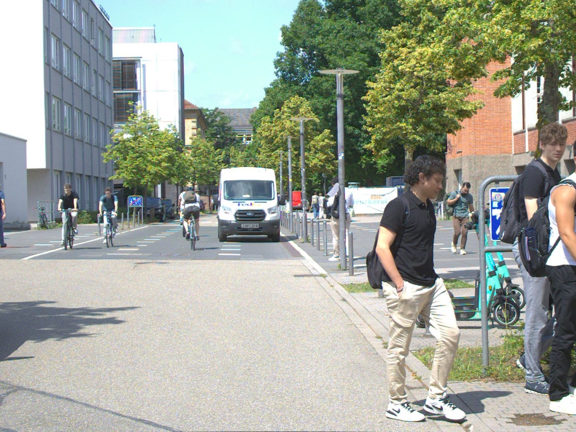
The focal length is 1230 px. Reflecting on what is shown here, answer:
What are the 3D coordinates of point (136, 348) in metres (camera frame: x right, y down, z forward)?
(-1.49, 1.30, 12.16)

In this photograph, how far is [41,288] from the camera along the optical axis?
64.1ft

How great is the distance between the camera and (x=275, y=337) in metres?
13.2

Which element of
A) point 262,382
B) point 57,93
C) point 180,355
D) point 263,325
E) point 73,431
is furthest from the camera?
point 57,93

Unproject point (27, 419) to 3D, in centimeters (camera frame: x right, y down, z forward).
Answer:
(-177, 138, 835)

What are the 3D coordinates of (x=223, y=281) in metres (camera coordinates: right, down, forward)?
(-1.12, 1.12, 21.16)

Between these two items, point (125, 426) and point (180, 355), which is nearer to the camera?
point (125, 426)

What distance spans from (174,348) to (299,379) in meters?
2.34

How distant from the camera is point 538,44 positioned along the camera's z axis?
33.2 ft

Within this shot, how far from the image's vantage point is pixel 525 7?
9.43 m

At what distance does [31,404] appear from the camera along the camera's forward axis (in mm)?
9122

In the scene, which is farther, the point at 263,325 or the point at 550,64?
the point at 263,325

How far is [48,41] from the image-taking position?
67.8m

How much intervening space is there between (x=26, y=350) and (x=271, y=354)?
2.40 meters

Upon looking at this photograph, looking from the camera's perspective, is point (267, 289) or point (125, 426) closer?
point (125, 426)

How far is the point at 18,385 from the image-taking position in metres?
9.92

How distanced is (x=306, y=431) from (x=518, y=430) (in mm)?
1369

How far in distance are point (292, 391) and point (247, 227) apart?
29.9 metres

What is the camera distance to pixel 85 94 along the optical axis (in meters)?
79.3

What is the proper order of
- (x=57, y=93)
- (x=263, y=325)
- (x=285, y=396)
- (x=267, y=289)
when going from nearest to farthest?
(x=285, y=396)
(x=263, y=325)
(x=267, y=289)
(x=57, y=93)

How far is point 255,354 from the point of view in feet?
38.4

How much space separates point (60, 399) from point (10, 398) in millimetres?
379

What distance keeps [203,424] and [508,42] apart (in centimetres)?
362
